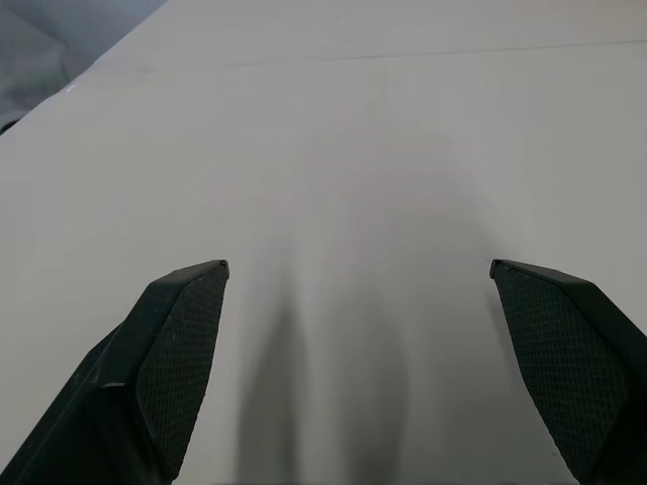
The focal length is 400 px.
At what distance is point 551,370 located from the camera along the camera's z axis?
75mm

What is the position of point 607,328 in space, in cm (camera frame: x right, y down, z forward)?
(4.6, 1.4, 6.4)

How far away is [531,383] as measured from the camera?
0.269ft

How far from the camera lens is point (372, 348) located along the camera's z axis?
4.97 inches

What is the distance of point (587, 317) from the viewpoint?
0.07m

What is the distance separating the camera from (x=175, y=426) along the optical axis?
6.8 cm

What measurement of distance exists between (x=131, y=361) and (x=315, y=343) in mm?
77

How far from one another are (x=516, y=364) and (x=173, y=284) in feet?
0.30

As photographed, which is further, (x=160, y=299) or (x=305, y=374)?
(x=305, y=374)

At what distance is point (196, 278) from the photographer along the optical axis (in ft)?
0.27

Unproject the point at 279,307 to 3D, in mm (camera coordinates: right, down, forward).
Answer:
(-16, 23, 142)

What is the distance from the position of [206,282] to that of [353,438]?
0.06 metres

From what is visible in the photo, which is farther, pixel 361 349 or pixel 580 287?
pixel 361 349

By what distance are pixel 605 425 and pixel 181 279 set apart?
0.251 feet

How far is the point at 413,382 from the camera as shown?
116mm

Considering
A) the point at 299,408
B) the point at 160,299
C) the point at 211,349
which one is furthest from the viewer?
the point at 299,408

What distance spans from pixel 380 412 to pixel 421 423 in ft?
0.04

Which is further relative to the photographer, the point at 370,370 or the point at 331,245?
the point at 331,245

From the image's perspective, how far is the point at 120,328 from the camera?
65 millimetres

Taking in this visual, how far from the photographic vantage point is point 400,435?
0.352 feet

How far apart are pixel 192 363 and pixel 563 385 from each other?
0.226 ft

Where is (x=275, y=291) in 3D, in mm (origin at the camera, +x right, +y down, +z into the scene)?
(-18, 18, 147)

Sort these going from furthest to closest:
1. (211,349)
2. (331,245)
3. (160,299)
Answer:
1. (331,245)
2. (211,349)
3. (160,299)
